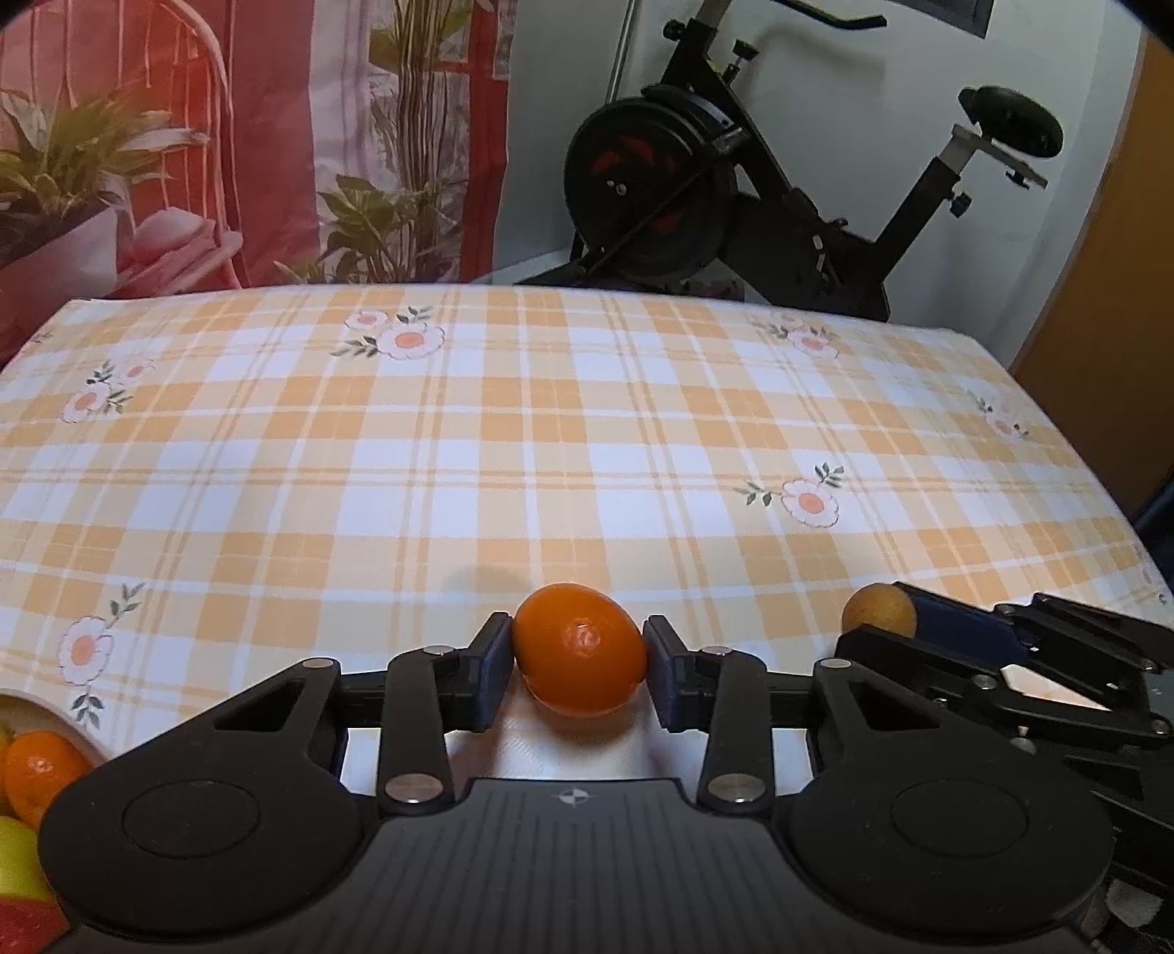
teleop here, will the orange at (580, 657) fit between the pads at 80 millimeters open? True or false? True.
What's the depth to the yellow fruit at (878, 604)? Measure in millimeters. Around 153 millimeters.
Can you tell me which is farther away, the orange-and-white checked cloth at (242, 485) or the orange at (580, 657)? The orange-and-white checked cloth.
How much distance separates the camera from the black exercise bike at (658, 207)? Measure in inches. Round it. Around 44 inches.
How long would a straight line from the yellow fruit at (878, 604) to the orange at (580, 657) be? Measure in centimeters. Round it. Around 10 centimeters.
